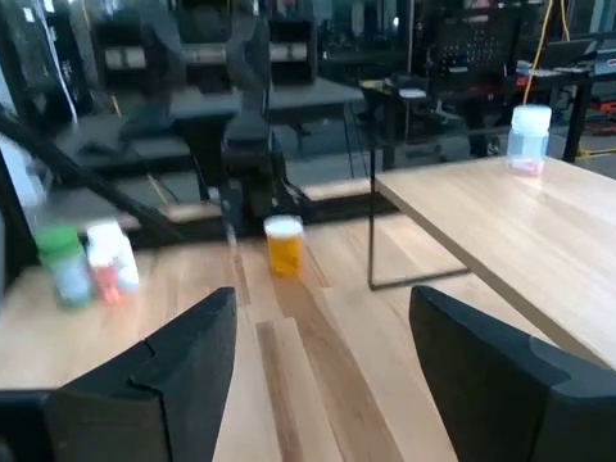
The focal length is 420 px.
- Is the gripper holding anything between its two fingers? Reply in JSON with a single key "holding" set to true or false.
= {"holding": false}
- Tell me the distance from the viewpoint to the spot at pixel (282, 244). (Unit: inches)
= 20.5
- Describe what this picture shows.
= A gripper's two dark fingers reach over a wooden tabletop with several small containers on it, beside a raised wooden shelf, with a workshop-like room in the background.
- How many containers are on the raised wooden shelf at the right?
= There is one container on the raised shelf.
